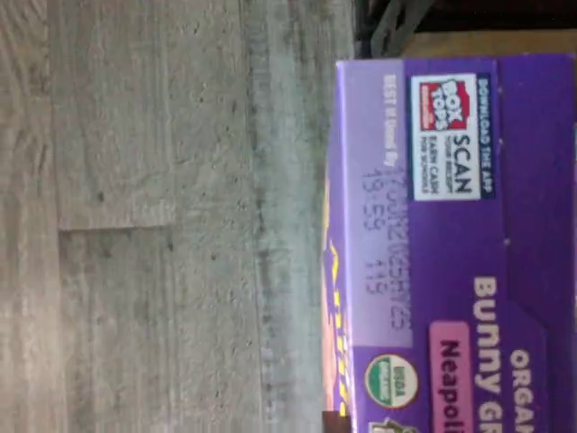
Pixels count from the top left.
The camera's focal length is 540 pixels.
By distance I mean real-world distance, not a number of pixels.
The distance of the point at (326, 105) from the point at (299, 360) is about 19.5 centimetres.
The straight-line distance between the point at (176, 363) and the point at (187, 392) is 2.3 centimetres.
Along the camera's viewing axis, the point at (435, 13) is 31.6 centimetres out.
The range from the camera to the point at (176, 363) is 40.3 centimetres.
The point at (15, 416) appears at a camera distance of 39.5 centimetres.
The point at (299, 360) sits 40.9 centimetres from the camera.
